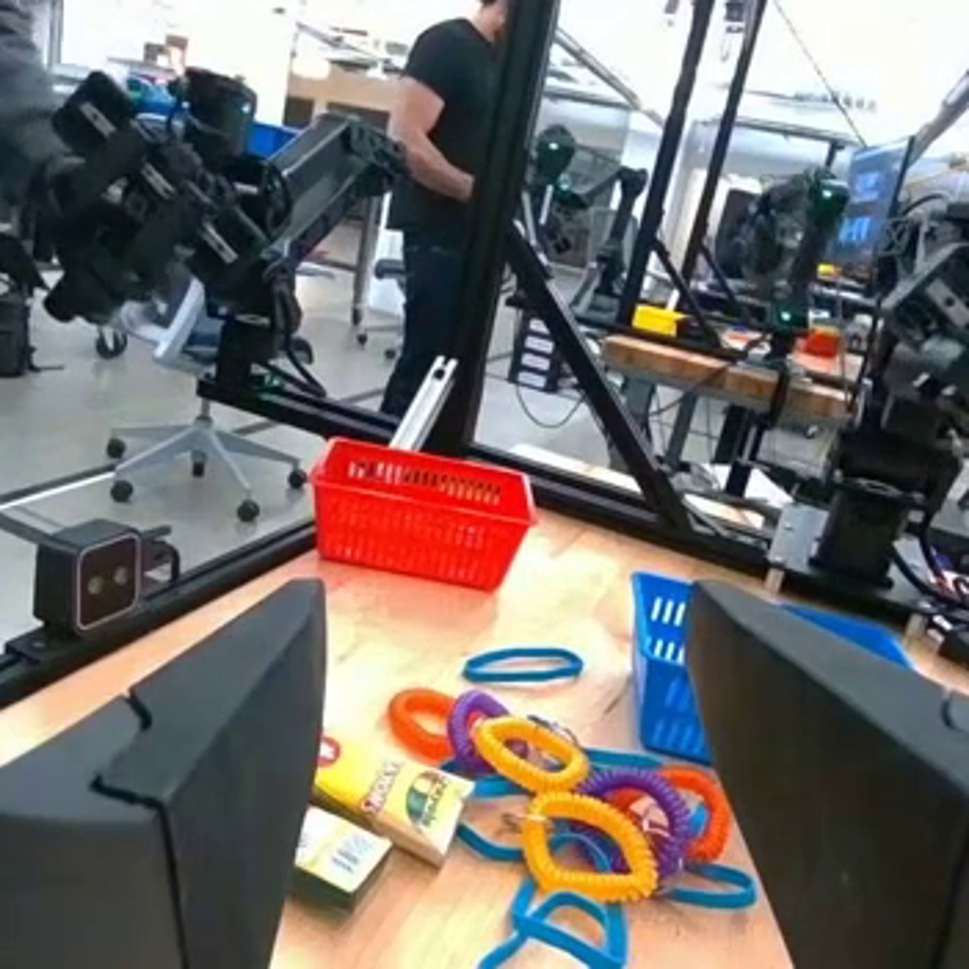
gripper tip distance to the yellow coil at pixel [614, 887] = 278 mm.
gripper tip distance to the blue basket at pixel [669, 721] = 376 mm.
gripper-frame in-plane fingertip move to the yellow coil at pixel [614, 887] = Right by 58 mm and down by 215 mm.
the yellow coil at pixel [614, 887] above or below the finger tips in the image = Below.
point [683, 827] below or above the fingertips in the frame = Below.
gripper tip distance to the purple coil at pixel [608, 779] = 305 mm.
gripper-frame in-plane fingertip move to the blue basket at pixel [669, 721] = Right by 107 mm and down by 224 mm.
